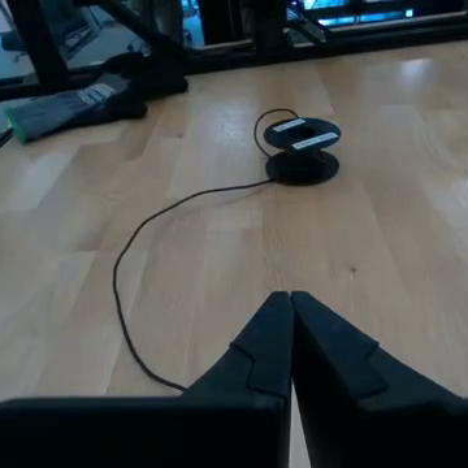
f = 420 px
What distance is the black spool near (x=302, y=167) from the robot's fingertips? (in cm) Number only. 27.4
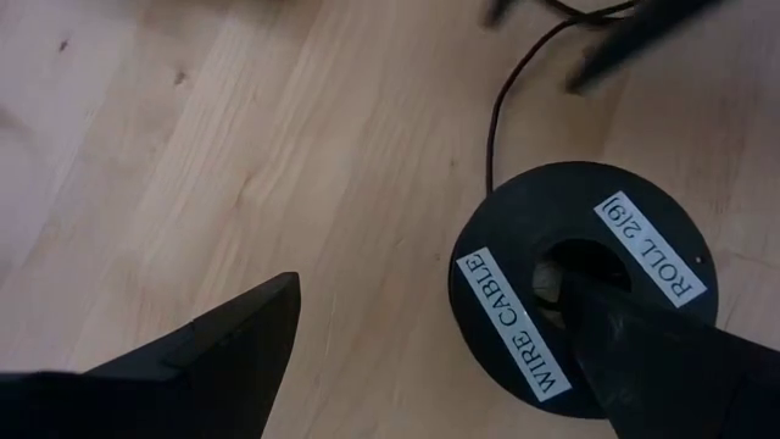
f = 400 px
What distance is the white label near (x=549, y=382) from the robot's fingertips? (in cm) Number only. 3.8
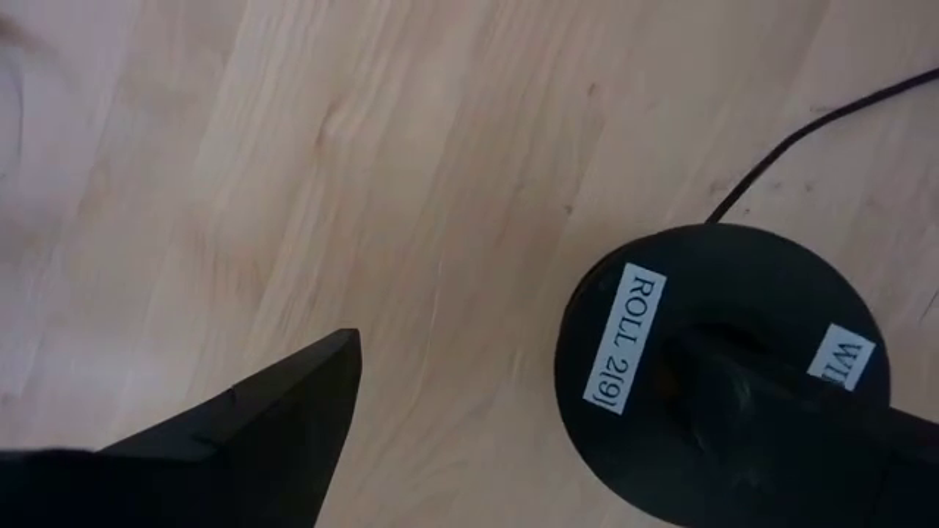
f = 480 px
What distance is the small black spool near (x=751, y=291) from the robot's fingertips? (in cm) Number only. 5.3
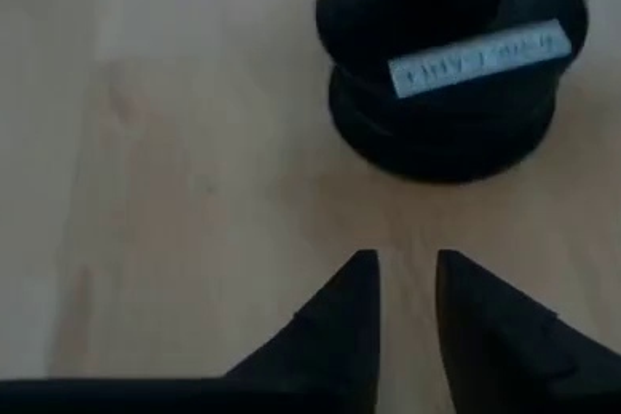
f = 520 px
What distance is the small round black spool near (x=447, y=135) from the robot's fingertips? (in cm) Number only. 3.8
